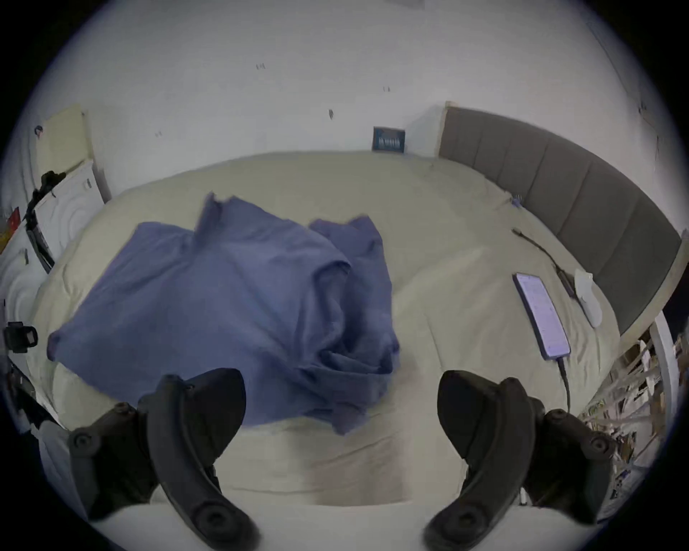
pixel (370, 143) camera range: 920 millimetres
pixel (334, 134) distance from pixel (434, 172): 567 millimetres
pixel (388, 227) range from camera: 344 millimetres
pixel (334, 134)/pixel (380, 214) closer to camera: pixel (380, 214)
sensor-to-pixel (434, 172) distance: 609 millimetres
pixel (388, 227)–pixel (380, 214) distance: 45 millimetres
